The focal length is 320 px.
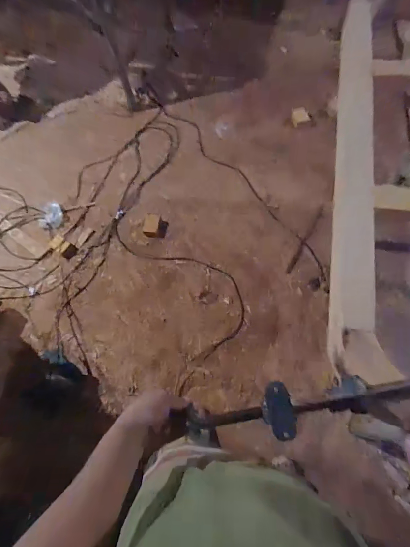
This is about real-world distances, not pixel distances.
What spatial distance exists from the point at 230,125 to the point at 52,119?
1057 millimetres

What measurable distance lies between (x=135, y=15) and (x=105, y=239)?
119.4 cm

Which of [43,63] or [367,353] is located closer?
[367,353]

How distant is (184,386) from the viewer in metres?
1.350

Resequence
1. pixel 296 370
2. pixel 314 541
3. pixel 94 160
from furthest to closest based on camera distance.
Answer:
1. pixel 94 160
2. pixel 296 370
3. pixel 314 541

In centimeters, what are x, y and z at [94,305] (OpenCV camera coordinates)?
(-52.2, 15.2, 152.0)

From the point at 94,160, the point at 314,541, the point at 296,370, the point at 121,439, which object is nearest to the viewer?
the point at 314,541

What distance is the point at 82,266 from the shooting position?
1604 millimetres

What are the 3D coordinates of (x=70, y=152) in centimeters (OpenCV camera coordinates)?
(-79.3, -71.5, 190.5)

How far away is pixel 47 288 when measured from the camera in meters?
1.568

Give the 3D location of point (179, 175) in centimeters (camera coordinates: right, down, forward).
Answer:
(-13.2, -51.0, 168.6)

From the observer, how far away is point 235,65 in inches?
71.17

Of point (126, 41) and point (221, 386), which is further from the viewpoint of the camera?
point (126, 41)

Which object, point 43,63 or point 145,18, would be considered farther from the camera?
point 43,63

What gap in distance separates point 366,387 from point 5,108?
237.8 cm

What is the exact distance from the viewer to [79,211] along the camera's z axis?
172.1cm

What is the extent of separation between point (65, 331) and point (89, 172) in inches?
34.52

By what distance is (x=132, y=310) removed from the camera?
1.521 metres

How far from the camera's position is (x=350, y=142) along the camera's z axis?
64.2cm

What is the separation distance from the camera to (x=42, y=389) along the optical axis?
1.317 metres

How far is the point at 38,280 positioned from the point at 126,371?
0.639m

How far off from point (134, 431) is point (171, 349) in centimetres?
95.6

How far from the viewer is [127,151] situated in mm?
1772
